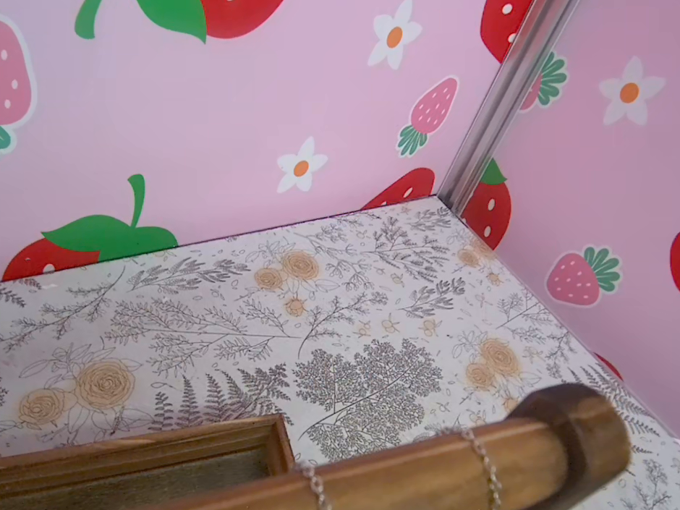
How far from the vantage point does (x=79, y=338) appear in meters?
0.34

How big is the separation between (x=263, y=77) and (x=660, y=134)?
394mm

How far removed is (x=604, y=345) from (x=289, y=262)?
1.293ft

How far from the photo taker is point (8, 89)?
0.32 m

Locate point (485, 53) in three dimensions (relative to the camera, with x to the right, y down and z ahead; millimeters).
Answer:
(161, -206, 563)

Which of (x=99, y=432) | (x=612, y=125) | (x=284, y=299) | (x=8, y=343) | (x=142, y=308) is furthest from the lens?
(x=612, y=125)

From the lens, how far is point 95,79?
1.123 feet

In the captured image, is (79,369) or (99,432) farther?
(79,369)

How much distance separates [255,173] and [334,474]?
0.42m

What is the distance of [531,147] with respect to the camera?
608mm

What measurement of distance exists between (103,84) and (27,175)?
3.28 inches

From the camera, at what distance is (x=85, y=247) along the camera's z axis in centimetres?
41.5

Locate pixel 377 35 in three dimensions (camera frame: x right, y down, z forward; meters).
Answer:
(0.033, -0.185, 0.461)

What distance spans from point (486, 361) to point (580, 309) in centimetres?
22.2

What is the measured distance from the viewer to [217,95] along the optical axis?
15.89 inches

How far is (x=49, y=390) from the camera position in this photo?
0.31 m

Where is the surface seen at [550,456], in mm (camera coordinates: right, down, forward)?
(45, 41, 101)

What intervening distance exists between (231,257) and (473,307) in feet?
0.79

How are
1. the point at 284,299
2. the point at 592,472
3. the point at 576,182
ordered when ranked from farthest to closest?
the point at 576,182 → the point at 284,299 → the point at 592,472

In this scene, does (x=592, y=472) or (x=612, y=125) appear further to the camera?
(x=612, y=125)

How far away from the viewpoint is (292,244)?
475 mm

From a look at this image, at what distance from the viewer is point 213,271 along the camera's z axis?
1.388ft

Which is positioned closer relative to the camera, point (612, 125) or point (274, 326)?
point (274, 326)
